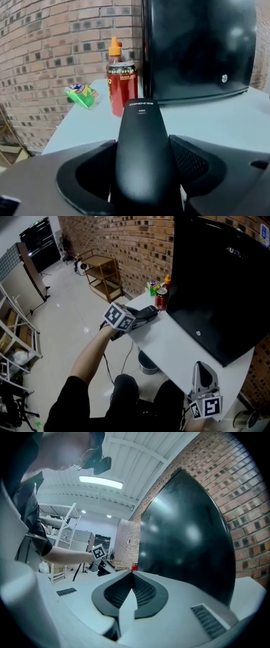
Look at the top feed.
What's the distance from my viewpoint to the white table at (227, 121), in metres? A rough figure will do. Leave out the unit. 0.18
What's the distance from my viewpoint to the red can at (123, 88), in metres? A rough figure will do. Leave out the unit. 0.20
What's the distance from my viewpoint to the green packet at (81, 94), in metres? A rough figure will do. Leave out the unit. 0.27
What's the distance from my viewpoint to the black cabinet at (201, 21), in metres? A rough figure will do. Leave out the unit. 0.14
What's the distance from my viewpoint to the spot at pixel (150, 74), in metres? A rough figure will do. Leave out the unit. 0.20
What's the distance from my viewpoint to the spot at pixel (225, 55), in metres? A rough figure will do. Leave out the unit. 0.18
